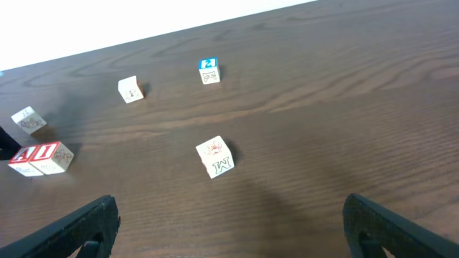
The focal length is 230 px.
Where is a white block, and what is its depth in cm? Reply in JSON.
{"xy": [130, 89], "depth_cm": 37.6}
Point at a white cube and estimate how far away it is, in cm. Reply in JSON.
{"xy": [51, 158], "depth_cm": 29.1}
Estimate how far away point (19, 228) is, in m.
0.26
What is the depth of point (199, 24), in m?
0.57
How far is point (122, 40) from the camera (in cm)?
58.0
